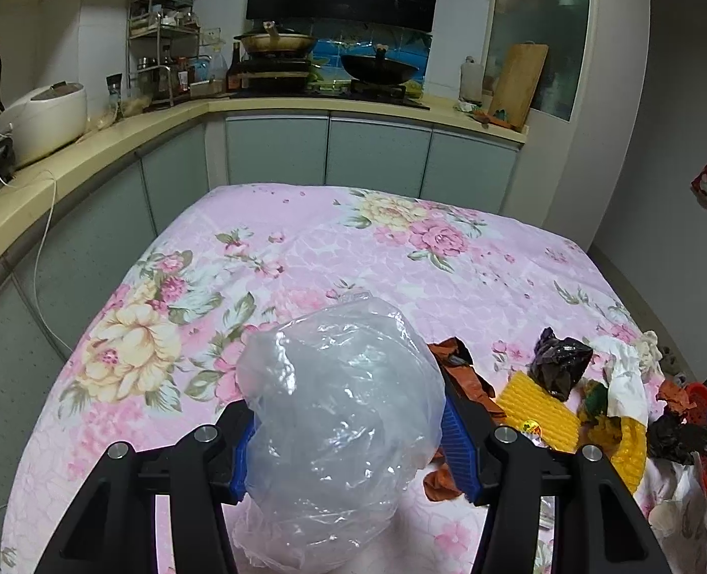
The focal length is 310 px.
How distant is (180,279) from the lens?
0.925 ft

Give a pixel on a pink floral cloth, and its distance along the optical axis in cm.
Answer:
(302, 245), 34.6 cm

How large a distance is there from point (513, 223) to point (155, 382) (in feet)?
1.773

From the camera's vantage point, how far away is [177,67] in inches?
33.64

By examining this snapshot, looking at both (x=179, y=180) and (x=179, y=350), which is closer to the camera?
(x=179, y=350)

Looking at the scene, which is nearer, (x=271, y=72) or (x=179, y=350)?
(x=179, y=350)

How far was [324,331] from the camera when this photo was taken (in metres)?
0.100

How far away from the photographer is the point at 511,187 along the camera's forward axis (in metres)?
1.132

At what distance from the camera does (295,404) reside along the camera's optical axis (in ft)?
0.271

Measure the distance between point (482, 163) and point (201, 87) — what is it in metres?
1.189

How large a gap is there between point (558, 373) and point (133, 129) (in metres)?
0.903

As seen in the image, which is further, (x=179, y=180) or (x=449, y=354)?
(x=179, y=180)

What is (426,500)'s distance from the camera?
156 mm

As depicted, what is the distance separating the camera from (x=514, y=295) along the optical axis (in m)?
0.325

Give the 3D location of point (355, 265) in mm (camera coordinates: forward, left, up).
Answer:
(333, -2, 24)

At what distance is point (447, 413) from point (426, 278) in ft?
0.820

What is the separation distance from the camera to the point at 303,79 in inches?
38.64

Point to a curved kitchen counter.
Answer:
(100,149)

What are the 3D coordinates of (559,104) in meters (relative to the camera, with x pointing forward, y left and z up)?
(0.773, -0.718, 0.648)
